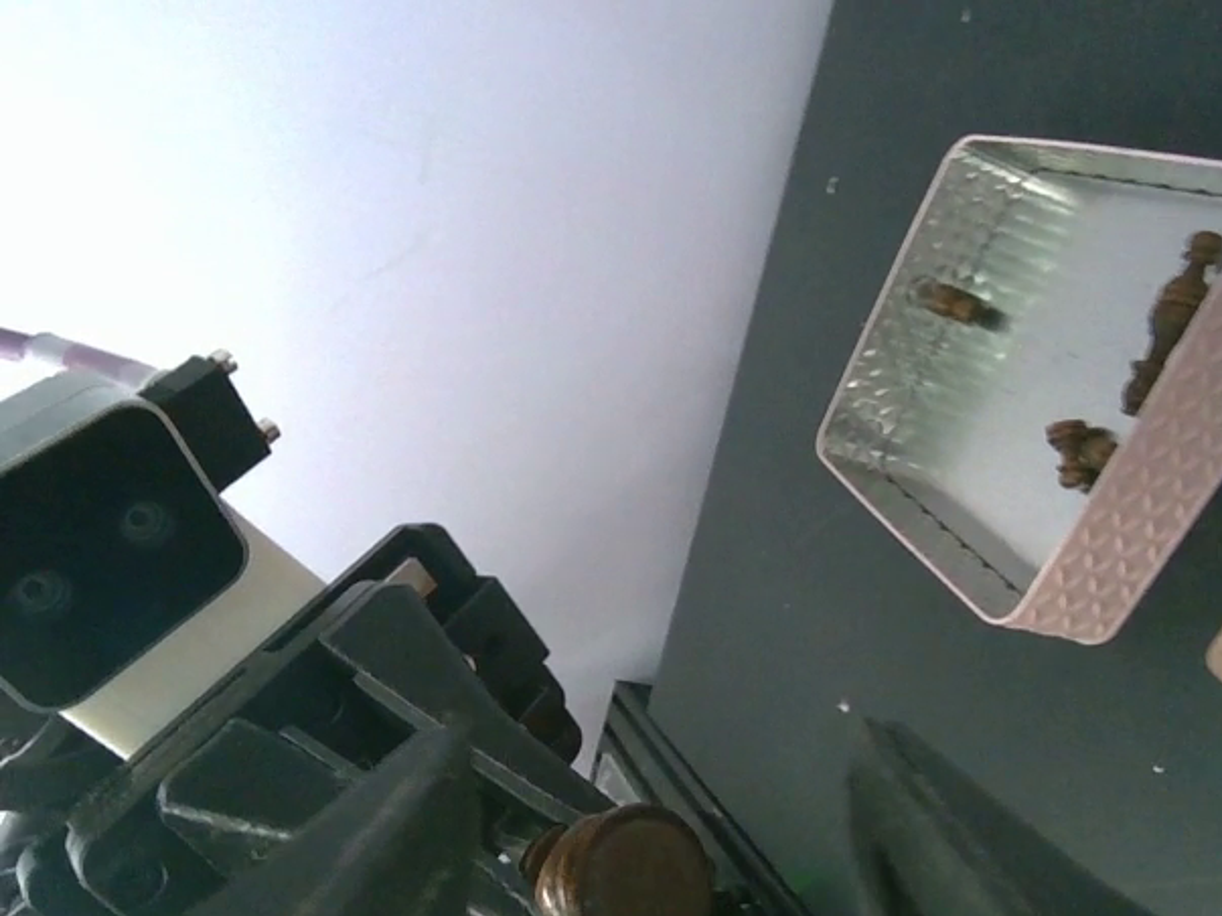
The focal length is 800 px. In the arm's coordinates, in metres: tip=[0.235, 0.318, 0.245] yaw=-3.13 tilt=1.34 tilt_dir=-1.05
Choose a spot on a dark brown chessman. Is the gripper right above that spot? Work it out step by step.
Dark brown chessman: at (1182, 294)
Where the gripper would land: right of the picture
Gap right in the picture ≈ -0.016 m
Gap up in the picture ≈ 0.190 m
Picture right, in the arm's axes = (cos(yaw), sin(yaw)) = (cos(-3.13), sin(-3.13)) = (-1.000, -0.012)
Picture up, in the arm's axes = (-sin(yaw), cos(yaw)) = (0.012, -1.000)
Move = gap right · picture right + gap up · picture up = -0.016 · (-1.000, -0.012) + 0.190 · (0.012, -1.000) = (0.018, -0.190) m
Target = tip + move = (0.235, 0.318) + (0.018, -0.190) = (0.253, 0.128) m
Length of the move = √(0.018² + (-0.190)²) = 0.191 m
Lined up (within 0.02 m)? 0.191 ≥ 0.02, so no
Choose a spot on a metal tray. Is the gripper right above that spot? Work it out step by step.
Metal tray: at (1064, 234)
Where the gripper would land: right of the picture
Gap right in the picture ≈ -0.053 m
Gap up in the picture ≈ 0.272 m
Picture right, in the arm's axes = (cos(yaw), sin(yaw)) = (cos(-3.13), sin(-3.13)) = (-1.000, -0.012)
Picture up, in the arm's axes = (-sin(yaw), cos(yaw)) = (0.012, -1.000)
Move = gap right · picture right + gap up · picture up = -0.053 · (-1.000, -0.012) + 0.272 · (0.012, -1.000) = (0.056, -0.271) m
Target = tip + move = (0.235, 0.318) + (0.056, -0.271) = (0.291, 0.047) m
Length of the move = √(0.056² + (-0.271)²) = 0.277 m
Lined up (within 0.02 m)? 0.277 ≥ 0.02, so no
